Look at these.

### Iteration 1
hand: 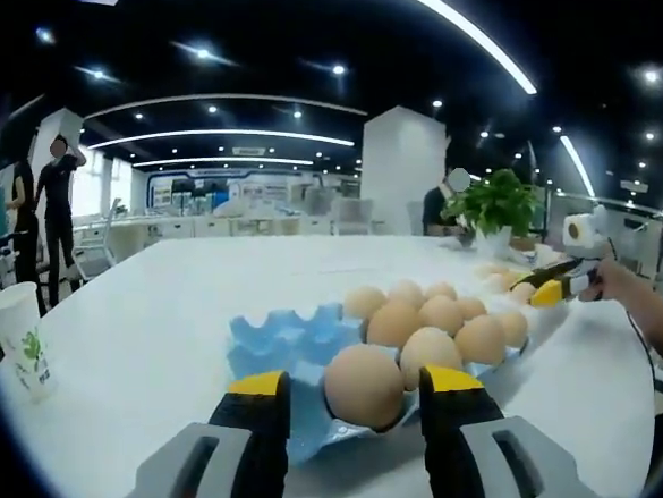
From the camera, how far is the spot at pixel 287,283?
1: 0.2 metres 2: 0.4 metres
2

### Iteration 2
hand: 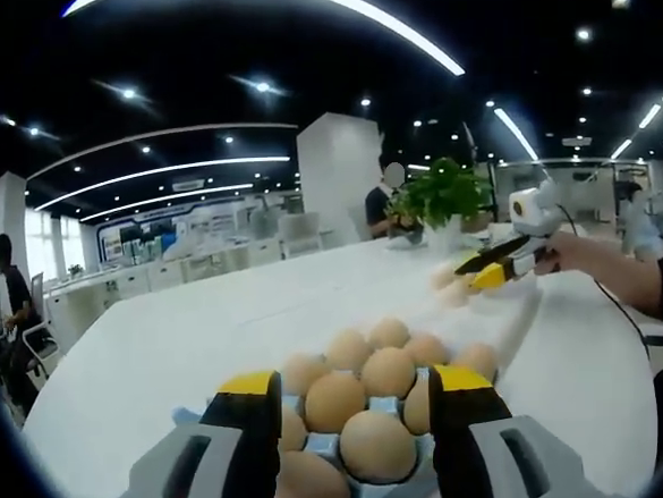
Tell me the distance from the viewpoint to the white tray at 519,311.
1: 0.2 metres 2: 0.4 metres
1

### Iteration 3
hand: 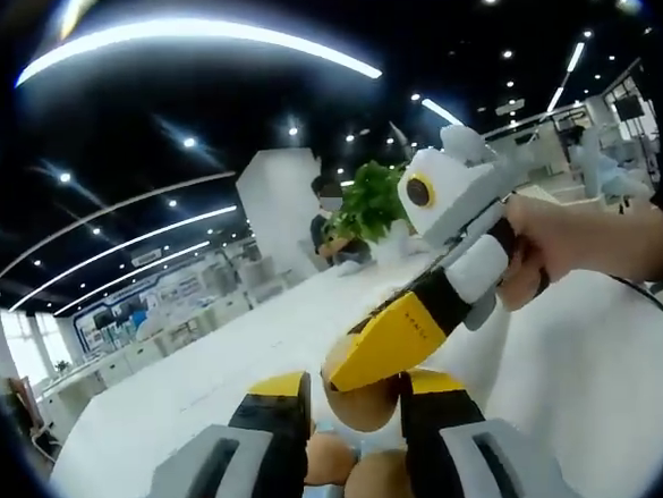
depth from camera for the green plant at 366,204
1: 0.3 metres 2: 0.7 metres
2
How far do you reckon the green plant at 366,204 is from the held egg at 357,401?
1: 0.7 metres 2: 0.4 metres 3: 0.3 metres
1
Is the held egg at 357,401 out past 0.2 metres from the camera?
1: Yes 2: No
2
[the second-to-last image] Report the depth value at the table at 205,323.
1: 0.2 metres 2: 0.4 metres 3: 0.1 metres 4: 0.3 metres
2
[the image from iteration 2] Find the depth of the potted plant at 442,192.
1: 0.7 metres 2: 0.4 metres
1
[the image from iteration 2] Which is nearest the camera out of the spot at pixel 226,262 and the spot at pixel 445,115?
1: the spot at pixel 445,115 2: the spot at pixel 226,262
2
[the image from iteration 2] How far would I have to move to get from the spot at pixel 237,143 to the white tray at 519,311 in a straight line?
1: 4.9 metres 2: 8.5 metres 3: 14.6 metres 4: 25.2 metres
1
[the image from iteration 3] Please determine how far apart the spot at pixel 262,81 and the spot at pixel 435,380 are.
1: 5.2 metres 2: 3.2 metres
2
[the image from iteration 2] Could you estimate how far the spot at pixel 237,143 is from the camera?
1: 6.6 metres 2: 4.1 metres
2
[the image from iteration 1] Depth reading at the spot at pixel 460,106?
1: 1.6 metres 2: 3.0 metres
2
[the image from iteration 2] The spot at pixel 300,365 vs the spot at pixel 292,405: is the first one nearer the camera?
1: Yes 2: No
2
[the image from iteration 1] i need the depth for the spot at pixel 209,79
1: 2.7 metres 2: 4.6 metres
1
